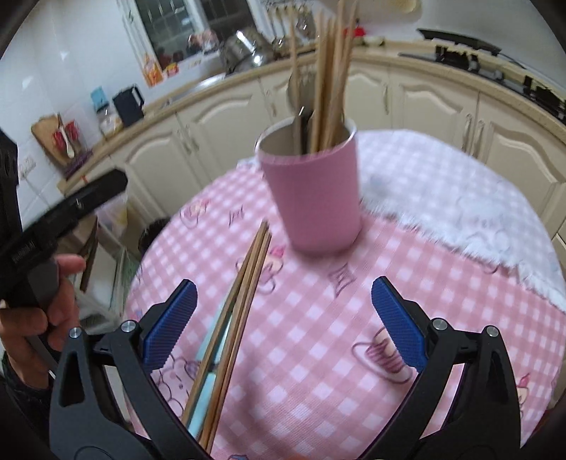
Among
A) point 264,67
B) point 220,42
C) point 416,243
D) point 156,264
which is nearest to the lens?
point 416,243

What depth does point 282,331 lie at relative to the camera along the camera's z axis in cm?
16.7

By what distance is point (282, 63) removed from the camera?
2.879 ft

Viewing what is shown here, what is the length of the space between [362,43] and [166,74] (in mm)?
1409

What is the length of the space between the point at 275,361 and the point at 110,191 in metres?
0.174

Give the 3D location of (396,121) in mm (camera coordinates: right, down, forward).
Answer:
(479, -417, 788)

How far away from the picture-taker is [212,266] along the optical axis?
235 millimetres

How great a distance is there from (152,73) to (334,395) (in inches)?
69.62

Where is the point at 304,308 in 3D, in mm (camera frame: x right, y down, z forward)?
(16, 78, 178)

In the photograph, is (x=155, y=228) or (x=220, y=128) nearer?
(x=220, y=128)

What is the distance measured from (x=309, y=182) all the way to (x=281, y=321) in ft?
0.387

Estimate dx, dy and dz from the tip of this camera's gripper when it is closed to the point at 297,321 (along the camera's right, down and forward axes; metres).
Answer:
(0.009, 0.051, 0.042)

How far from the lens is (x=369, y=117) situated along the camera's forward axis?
37.54 inches

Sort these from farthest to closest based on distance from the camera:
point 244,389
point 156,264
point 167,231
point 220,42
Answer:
point 220,42
point 167,231
point 156,264
point 244,389

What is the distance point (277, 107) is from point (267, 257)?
100.0 cm

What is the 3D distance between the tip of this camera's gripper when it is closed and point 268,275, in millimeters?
85

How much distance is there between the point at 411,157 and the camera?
275 mm

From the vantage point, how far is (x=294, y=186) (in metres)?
0.154

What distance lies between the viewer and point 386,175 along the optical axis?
0.863 ft

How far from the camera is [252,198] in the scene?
299 mm

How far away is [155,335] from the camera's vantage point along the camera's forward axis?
6.6 centimetres

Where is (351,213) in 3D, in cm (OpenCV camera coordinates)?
(5.7, -0.4, 18.4)

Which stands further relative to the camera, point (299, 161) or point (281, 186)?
point (281, 186)

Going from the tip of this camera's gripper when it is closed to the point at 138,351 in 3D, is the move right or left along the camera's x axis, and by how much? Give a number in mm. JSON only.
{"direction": "left", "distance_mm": 56}

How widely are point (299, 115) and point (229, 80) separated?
912mm

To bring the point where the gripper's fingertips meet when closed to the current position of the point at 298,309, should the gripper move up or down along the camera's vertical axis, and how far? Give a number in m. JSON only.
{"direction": "down", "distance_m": 0.043}

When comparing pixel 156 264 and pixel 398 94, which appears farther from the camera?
pixel 398 94
